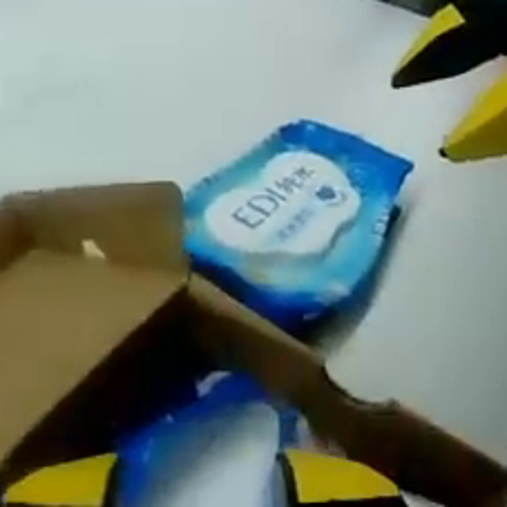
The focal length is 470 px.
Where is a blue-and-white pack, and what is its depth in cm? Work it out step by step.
Location: (287, 228)
Opposite edges: (208, 178), (377, 258)
Apparent size = √((377 − 208)² + (258 − 178)²) = 187 px
Physical size ≈ 11.7 cm
Distance = focal length × physical size ÷ apparent size = 470 × 11.7 ÷ 187 = 29.4 cm
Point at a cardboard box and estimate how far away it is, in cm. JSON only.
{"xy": [34, 340], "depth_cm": 19.6}
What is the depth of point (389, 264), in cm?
30.0
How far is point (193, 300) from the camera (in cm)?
18.4
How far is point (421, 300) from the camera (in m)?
0.280
